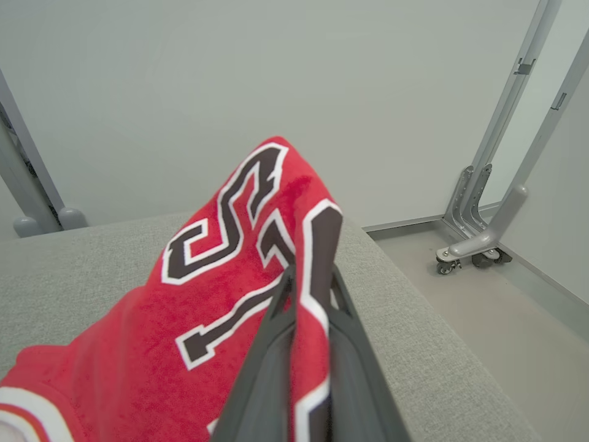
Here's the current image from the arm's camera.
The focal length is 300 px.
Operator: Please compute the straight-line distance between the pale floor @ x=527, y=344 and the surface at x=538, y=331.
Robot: ~5.0 centimetres
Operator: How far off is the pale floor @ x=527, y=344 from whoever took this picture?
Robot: ~60.7 centimetres
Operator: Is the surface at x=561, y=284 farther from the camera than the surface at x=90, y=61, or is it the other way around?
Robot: the surface at x=561, y=284
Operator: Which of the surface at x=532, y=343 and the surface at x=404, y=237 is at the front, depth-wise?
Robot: the surface at x=532, y=343
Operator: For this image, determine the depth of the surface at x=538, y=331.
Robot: ~62.7 centimetres
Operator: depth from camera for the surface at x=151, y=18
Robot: ~44.1 centimetres
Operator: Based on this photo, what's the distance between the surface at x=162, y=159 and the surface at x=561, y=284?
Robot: ~82.0 centimetres
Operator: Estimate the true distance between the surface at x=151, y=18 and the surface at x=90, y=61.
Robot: ~11.2 centimetres
